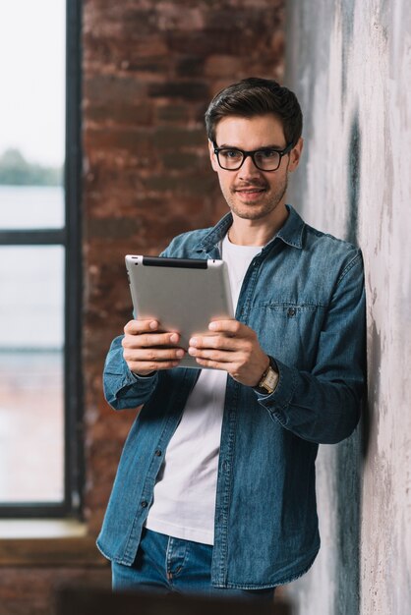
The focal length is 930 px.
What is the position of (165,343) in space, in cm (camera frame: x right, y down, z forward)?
(-7, 6, 167)

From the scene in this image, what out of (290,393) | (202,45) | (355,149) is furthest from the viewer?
(202,45)

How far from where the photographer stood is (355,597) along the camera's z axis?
1.93 metres

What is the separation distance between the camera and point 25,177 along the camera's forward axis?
11.5 ft

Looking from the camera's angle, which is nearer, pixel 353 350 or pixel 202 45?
pixel 353 350

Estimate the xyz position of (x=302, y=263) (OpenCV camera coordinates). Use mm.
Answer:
(187, -84, 1795)

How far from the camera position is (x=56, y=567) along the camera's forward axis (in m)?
3.43

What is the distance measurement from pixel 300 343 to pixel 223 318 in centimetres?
20

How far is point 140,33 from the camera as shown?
129 inches

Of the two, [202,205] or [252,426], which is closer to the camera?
[252,426]

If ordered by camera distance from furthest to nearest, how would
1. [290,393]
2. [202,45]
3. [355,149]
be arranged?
1. [202,45]
2. [355,149]
3. [290,393]

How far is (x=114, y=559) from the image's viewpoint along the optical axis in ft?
6.06

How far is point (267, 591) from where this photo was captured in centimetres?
178

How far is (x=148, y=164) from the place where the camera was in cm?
331

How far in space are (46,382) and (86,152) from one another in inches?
35.2

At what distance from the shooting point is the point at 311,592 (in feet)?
9.12

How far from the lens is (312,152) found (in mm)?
2670

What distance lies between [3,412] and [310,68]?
1.77 m

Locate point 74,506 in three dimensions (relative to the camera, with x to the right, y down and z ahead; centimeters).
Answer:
(-51, 77, 358)

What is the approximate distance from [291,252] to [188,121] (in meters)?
1.59

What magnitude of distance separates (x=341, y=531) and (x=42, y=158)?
1965mm

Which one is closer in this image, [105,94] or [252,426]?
[252,426]

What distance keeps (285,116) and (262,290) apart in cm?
34
